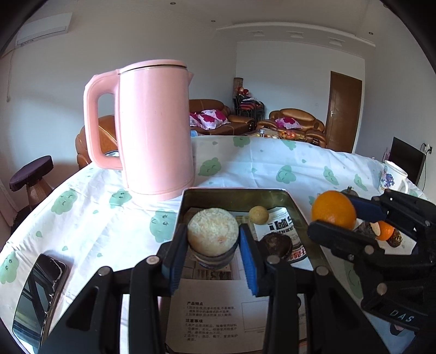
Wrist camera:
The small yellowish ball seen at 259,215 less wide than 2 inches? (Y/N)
Y
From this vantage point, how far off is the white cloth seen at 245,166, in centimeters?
about 37.7 centimeters
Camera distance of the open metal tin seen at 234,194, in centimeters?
about 23.3 centimeters
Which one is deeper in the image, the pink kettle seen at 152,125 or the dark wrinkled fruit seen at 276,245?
the pink kettle
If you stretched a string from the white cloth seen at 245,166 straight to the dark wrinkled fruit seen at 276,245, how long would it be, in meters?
about 0.242 meters
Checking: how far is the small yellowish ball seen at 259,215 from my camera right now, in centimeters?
about 21.8 centimeters
